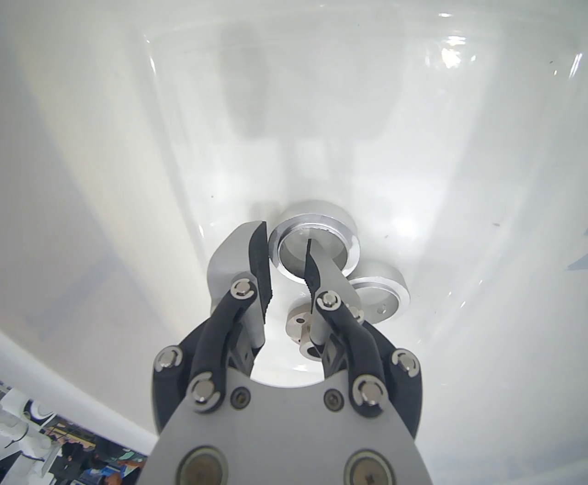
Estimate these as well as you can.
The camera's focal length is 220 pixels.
Prompt: How far from the spot at (466, 279) is the spot at (76, 117)? Give it in cm.
Response: Around 23.7 centimeters, point to point.

Prompt: Tell me which of the spot at (136, 181) and the spot at (195, 338) sits nearer to the lens.
Response: The spot at (195, 338) is the nearer one.

Prompt: Estimate the distance that separates the spot at (347, 192) and the spot at (195, 338). Give it in cm.
Response: Somewhere around 9.3 centimeters.

